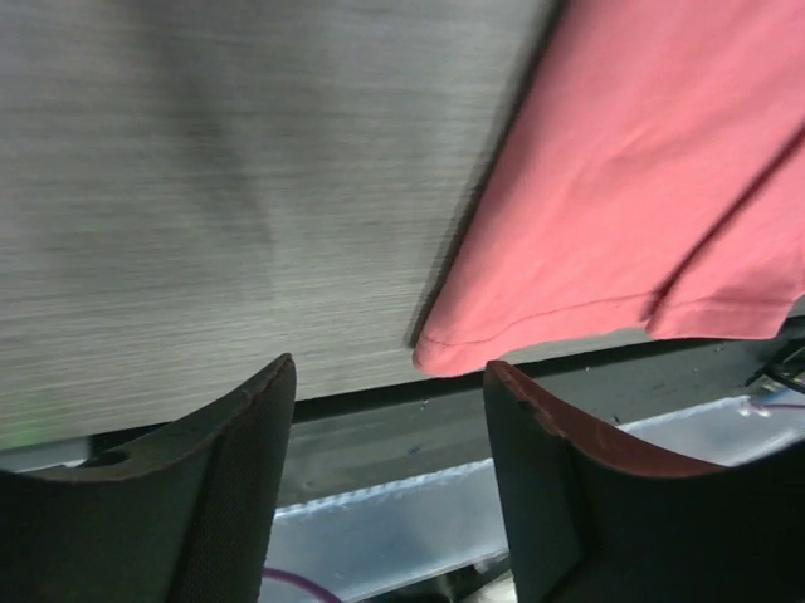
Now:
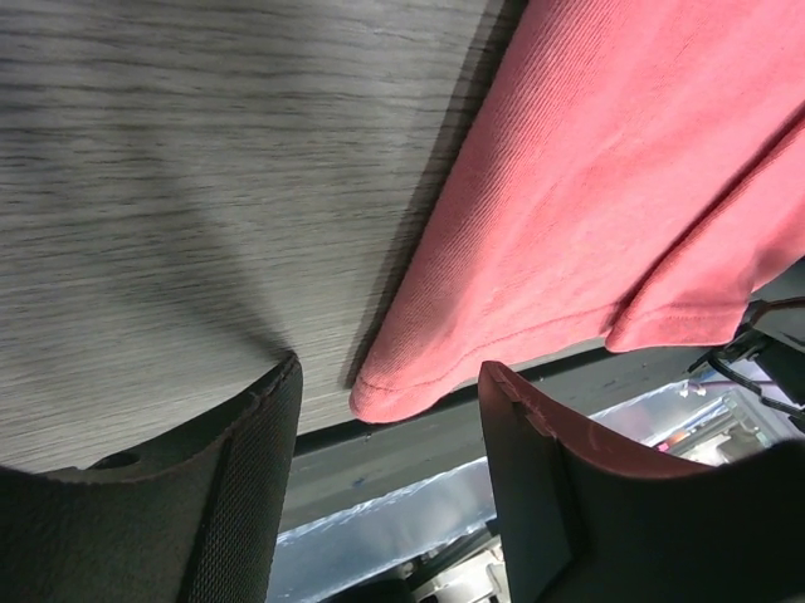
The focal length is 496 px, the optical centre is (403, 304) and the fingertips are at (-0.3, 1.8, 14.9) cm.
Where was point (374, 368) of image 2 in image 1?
[435, 323]
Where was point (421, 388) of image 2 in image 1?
[474, 347]
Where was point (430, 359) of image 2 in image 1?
[482, 320]
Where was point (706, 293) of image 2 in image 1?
[745, 290]
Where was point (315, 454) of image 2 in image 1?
[379, 411]
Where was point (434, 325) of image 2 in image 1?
[486, 288]
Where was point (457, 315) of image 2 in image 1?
[505, 282]
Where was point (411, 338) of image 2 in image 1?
[467, 297]
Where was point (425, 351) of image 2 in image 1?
[478, 311]
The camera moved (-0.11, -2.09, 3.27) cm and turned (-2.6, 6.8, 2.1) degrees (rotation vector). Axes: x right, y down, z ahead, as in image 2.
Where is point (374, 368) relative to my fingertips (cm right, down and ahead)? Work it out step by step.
Same point in image 1: (435, 323)
Lens distortion: small
Corrected for the turn = (435, 323) rotated by (2.6, -6.8, -2.1) degrees = (376, 300)
Parallax in y = 300 − 368 = -68 px
Pixels from centre = 300 − 304 = -4 px
Depth = (focal length × move down − pixels from centre × move ahead) ÷ parallax = (496 × (-2.09) − (-4) × 3.27) ÷ (-68) = (-1036.64 − (-13.08)) ÷ (-68) = -1023.56 ÷ (-68) = 15.1 cm
Right of the camera = (x − centre x) × depth ÷ focal length = (374 − 403) × 15.1 ÷ 496 = -0.9 cm
Down from the camera = (y − centre y) × depth ÷ focal length = (368 − 304) × 15.1 ÷ 496 = 1.9 cm
Offset = (right, down, depth) − fingertips = (-0.9, 1.9, 15.1) − (-0.3, 1.8, 14.9) = (-0.6, 0.1, 0.2) cm
Is that point where the fingertips would close? yes
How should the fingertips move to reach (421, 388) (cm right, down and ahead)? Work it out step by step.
Same point in image 1: (474, 347)
Lens distortion: small
Corrected for the turn = (474, 347) rotated by (2.6, -6.8, -2.1) degrees = (416, 323)
Parallax in y = 323 − 388 = -65 px
Pixels from centre = 323 − 304 = 19 px
Depth = (focal length × move down − pixels from centre × move ahead) ÷ parallax = (496 × (-2.09) − 19 × 3.27) ÷ (-65) = (-1036.64 − 62.13) ÷ (-65) = -1098.77 ÷ (-65) = 16.9 cm
Right of the camera = (x − centre x) × depth ÷ focal length = (421 − 403) × 16.9 ÷ 496 = 0.6 cm
Down from the camera = (y − centre y) × depth ÷ focal length = (388 − 304) × 16.9 ÷ 496 = 2.9 cm
Offset = (right, down, depth) − fingertips = (0.6, 2.9, 16.9) − (-0.3, 1.8, 14.9) = (0.9, 1.1, 2.0) cm
Is that point where the fingertips would close? no
